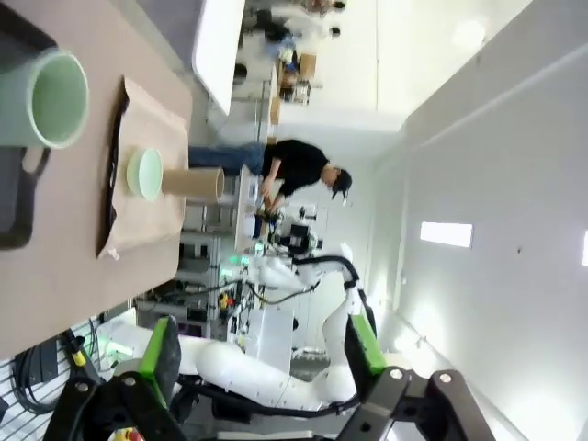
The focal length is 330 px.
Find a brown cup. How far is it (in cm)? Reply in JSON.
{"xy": [194, 182], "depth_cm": 82.6}
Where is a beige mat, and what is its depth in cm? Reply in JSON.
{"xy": [139, 221], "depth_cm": 71.5}
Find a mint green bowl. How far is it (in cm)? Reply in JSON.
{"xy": [143, 174], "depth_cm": 63.6}
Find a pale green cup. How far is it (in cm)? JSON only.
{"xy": [46, 96], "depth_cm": 25.5}
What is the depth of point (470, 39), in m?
3.186
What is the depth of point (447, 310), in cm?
249.1
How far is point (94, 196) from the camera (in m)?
0.541
